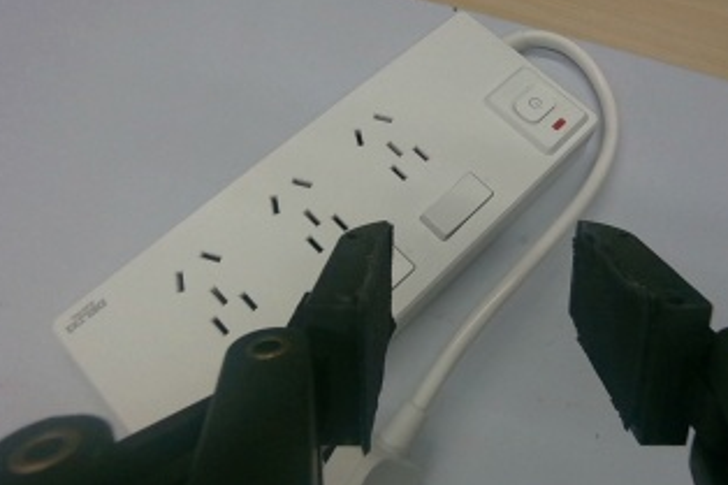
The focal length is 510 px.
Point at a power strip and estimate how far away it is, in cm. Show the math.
Pixel: (430, 154)
Edges: (116, 409), (545, 77)
Size in the image = sqrt((545 - 116)**2 + (409 - 77)**2) = 542 px
Real size ~ 20.8 cm
Depth = focal length * real size / size in the image = 510 * 20.8 / 542 = 19.6 cm
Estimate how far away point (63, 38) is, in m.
0.249
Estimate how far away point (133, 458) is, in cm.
6.1
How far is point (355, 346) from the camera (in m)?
0.074
